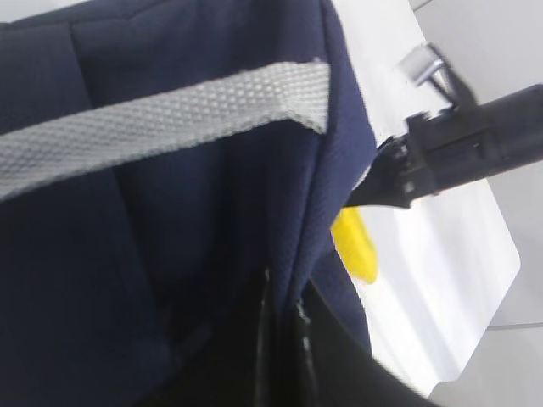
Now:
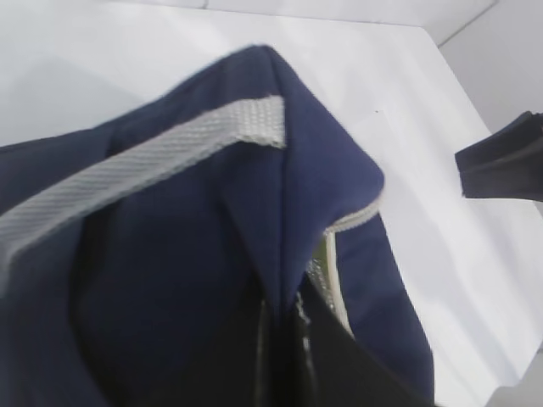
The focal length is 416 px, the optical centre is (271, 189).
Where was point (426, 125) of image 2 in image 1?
[392, 95]
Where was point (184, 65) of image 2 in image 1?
out of view
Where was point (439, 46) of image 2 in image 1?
[414, 9]
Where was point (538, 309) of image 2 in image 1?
[483, 298]
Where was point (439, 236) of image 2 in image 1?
[394, 218]
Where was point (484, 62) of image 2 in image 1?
[457, 32]
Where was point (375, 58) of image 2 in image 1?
[346, 12]
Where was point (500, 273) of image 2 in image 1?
[450, 260]
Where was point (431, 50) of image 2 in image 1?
[406, 12]
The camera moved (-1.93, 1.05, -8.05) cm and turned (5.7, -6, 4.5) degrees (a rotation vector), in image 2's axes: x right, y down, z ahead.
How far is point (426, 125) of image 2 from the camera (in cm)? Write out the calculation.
Match in image 1: (392, 95)
Lens distortion: small
With the camera's turn undone = (392, 95) rotated by (-5.7, 6, -4.5) degrees = (432, 124)
Disparity in x = 432 - 426 = 6 px, too small to triangulate
Depth by eye: about 76.0 cm
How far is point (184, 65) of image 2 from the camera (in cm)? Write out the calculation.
Match in image 1: out of view, so can't triangulate
Depth by eye: about 45.5 cm
